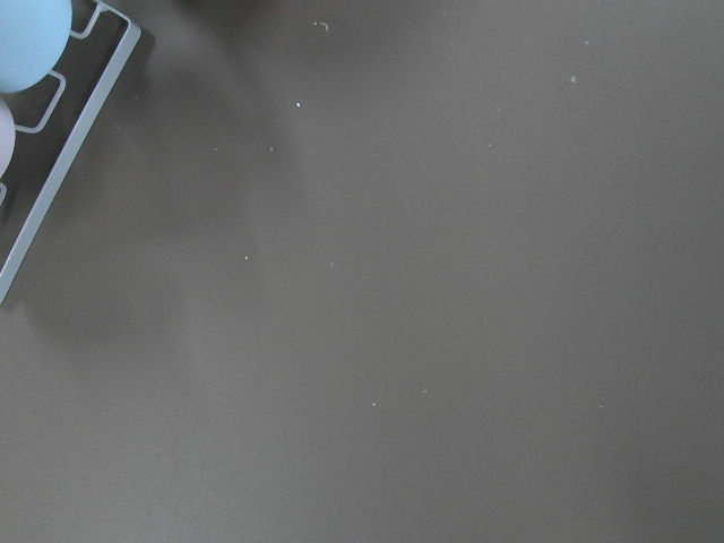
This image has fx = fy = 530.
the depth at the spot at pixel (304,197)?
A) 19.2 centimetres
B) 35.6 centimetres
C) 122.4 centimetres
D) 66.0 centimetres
B
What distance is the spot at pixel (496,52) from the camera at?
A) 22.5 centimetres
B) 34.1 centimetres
B
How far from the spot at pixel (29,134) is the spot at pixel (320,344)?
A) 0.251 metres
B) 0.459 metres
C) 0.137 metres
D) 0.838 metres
A
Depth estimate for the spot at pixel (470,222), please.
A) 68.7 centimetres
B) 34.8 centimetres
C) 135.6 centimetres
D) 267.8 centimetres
B
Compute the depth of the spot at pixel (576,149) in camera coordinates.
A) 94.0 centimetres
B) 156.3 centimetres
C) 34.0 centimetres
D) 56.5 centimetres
C
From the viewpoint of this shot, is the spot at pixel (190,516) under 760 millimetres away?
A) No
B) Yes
B
